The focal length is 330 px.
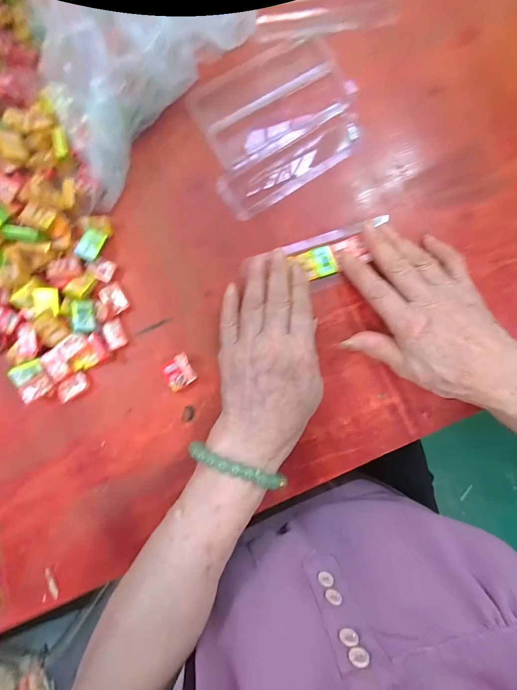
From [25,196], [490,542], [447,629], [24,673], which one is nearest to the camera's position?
[447,629]

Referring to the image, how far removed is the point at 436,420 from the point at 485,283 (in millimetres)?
130

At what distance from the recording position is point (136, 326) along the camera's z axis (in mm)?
289

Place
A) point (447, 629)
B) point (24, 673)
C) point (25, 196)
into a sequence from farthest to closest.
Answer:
point (24, 673)
point (25, 196)
point (447, 629)

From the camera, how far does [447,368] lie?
24.9 cm

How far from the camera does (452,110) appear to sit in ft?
0.98

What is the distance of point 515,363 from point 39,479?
39.0 cm

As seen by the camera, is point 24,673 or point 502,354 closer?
point 502,354

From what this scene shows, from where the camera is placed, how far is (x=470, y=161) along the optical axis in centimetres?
29.6

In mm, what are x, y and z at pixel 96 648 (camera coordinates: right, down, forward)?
(-108, 203, 220)

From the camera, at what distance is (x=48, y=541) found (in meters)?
0.28

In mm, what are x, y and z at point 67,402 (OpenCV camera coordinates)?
(-163, 49, 282)

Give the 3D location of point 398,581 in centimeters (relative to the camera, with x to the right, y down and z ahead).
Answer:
(10.2, 17.3, 24.0)

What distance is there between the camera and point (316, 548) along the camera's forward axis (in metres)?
0.29

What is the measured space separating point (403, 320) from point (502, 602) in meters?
0.19

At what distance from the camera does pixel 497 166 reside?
295 mm

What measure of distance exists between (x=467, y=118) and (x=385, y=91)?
77mm

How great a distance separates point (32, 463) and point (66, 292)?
0.15 metres

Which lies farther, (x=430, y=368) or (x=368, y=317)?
(x=368, y=317)

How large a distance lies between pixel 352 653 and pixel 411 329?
0.728 feet

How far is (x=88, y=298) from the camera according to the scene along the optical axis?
0.916 ft

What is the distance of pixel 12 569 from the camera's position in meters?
0.27
